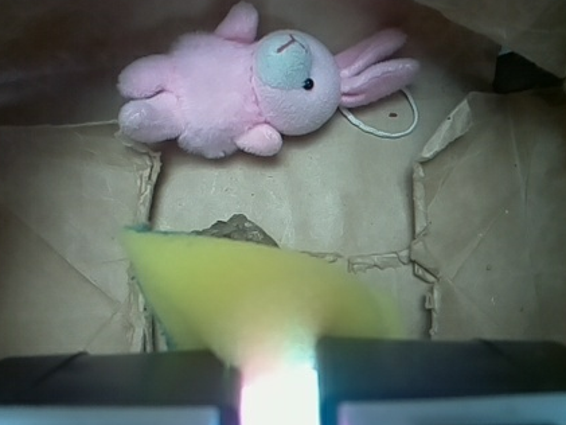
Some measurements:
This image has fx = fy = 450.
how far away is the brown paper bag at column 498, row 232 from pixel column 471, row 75 6.5 cm.
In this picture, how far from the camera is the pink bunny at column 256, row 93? 15.4 cm.
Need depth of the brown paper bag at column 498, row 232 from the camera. 18.3 cm.
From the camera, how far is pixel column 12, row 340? 15.9 cm.
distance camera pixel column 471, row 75 18.5 cm.
